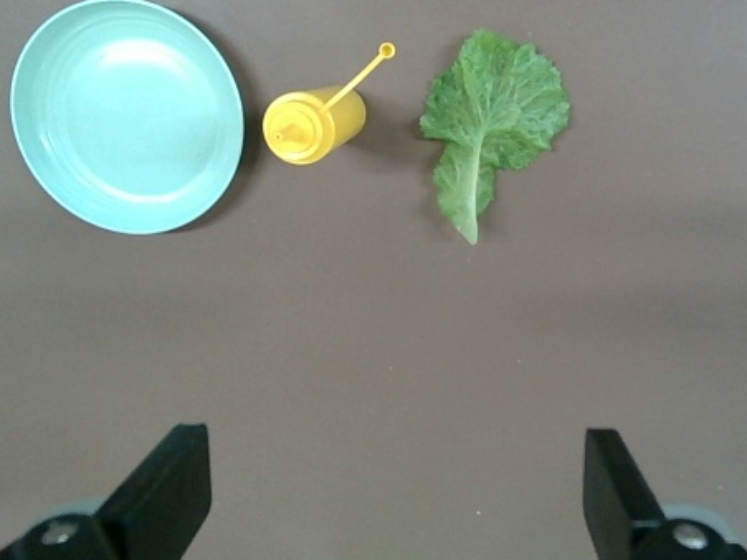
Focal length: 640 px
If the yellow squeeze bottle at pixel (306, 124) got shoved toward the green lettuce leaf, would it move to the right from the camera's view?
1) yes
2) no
1
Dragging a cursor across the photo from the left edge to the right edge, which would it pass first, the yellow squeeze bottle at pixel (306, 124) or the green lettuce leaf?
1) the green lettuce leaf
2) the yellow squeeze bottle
2
